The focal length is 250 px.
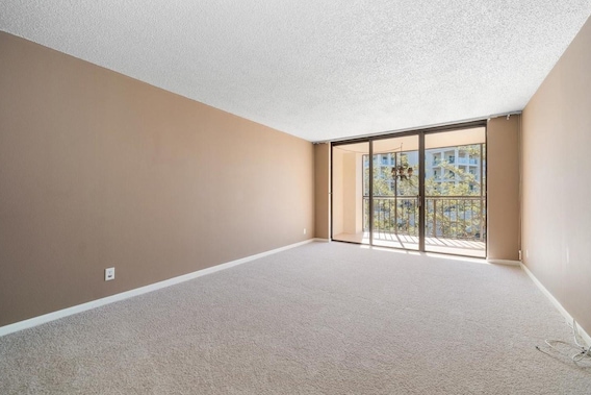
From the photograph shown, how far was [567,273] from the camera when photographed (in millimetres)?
2033

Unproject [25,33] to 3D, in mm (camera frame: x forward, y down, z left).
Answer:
(2056, -1293, 2133)

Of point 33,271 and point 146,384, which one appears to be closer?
point 146,384

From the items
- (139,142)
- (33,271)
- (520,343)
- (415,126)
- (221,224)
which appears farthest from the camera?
(415,126)

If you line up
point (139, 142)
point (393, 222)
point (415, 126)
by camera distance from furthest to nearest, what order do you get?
point (393, 222), point (415, 126), point (139, 142)

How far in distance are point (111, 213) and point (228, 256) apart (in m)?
1.66

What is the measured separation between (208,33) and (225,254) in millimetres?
2805

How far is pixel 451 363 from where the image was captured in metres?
1.52

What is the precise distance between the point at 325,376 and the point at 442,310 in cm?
145

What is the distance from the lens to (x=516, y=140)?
3630 millimetres

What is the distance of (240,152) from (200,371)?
3089mm

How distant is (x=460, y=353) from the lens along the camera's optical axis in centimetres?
161

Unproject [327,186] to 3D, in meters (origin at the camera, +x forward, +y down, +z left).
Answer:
(5.71, -0.26, -0.75)

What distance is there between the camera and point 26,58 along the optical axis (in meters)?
2.13

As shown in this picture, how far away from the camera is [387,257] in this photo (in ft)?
13.7

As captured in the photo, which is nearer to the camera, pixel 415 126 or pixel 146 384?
pixel 146 384

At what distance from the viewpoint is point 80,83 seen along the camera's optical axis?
2411 mm

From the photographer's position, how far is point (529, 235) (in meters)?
3.18

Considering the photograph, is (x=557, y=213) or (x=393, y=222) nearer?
(x=557, y=213)

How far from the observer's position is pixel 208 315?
88.6 inches

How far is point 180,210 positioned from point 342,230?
446cm

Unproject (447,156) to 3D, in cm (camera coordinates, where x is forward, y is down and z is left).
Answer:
(604, -101, -381)

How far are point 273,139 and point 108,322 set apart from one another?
3.53 meters
